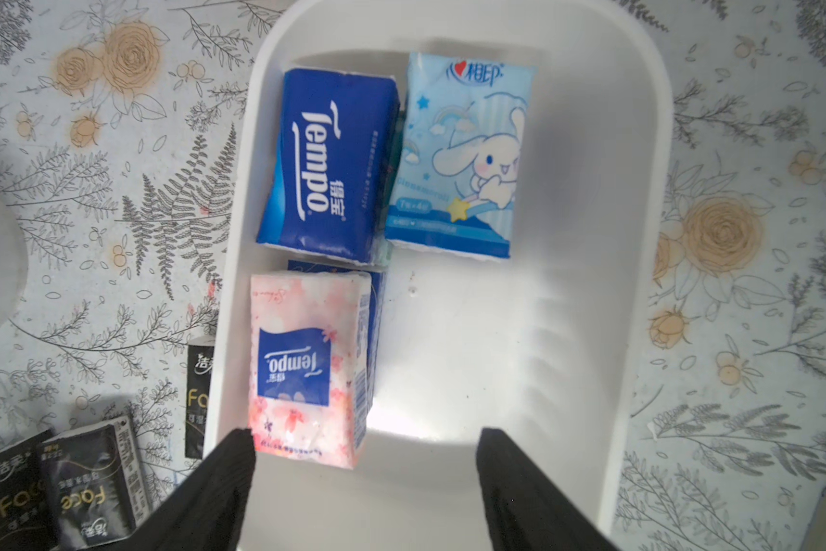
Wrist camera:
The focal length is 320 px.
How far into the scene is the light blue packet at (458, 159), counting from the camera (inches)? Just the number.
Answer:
5.0
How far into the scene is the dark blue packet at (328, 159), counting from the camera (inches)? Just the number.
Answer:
5.2
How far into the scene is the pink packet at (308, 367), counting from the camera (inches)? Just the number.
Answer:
5.2
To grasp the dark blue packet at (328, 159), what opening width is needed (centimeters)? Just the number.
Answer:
4.6
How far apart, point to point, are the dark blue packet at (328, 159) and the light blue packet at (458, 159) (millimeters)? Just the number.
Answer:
52
